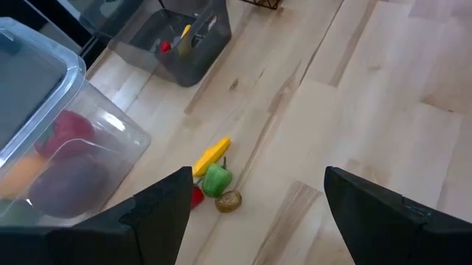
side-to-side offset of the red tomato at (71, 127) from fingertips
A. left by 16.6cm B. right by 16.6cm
A
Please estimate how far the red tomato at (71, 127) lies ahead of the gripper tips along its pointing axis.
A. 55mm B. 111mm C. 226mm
B
